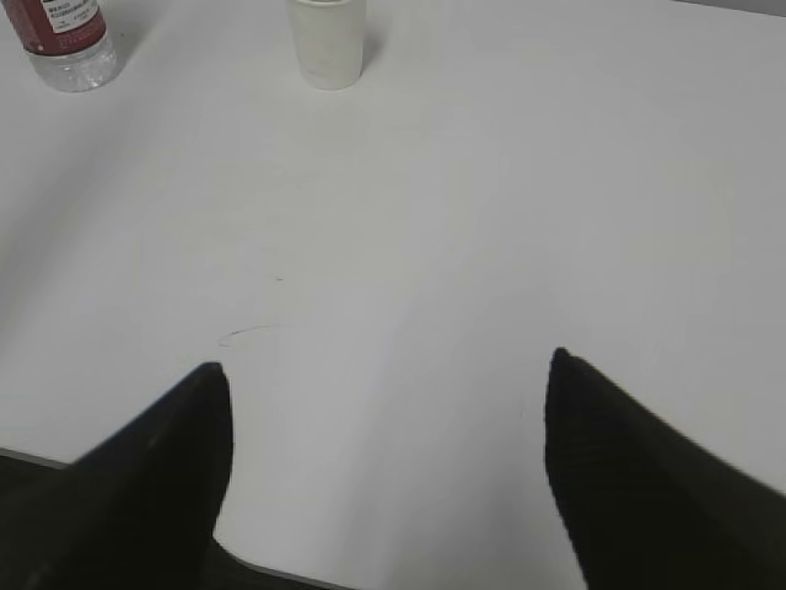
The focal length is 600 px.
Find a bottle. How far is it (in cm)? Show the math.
Position in the image: (66, 42)
Endpoints: (27, 51), (105, 24)
Size in pixels = √((105 - 27)² + (51 - 24)²) = 83 px
Real size ≈ 6.1 cm
Depth = focal length × real size / size in pixels = 600 × 6.1 / 83 = 44.1 cm
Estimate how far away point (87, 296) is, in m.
0.384
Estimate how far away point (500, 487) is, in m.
0.324
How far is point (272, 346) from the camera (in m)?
0.369
